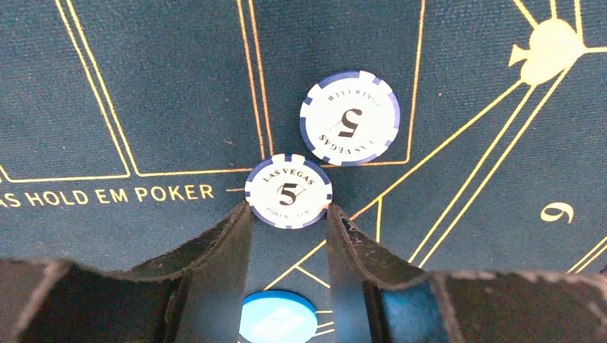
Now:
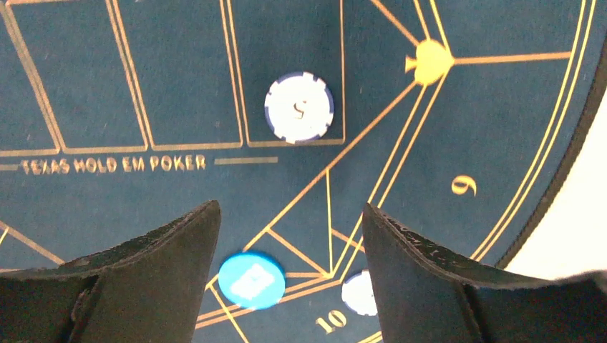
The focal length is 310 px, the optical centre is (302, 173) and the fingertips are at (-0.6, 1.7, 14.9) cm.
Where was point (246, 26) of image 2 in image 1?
out of view
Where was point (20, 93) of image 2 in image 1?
out of view
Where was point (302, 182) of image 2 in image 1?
[345, 212]
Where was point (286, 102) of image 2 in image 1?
[331, 114]
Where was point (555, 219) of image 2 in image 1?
out of view
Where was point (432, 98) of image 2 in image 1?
[541, 103]
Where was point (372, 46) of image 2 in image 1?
[465, 32]
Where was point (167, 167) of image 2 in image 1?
[160, 198]
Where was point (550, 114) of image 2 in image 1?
out of view
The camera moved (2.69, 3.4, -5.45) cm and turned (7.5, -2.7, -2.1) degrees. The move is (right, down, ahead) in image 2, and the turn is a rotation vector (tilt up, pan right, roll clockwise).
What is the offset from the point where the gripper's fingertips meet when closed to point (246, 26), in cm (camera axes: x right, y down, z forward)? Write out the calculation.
Same point in image 1: out of view, so can't triangulate
Depth by eye ≈ 16.6 cm
Right of the camera = (x - centre x) · depth / focal length = (246 - 302) · 16.6 / 310 = -3.0 cm
Down from the camera = (y - centre y) · depth / focal length = (26 - 173) · 16.6 / 310 = -7.9 cm
From the fingertips = (right, down, depth) - fingertips = (-3.0, -7.9, 16.6) - (-0.6, 1.7, 14.9) = (-2.4, -9.6, 1.7) cm
Between the fingers? no
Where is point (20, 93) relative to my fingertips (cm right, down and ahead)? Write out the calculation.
Same point in image 1: out of view, so can't triangulate
Depth by eye ≈ 19.2 cm
Right of the camera ≈ -17.7 cm
Down from the camera ≈ -5.0 cm
From the fingertips = (right, down, depth) - fingertips = (-17.7, -5.0, 19.2) - (-0.6, 1.7, 14.9) = (-17.1, -6.7, 4.3) cm
Between the fingers? no
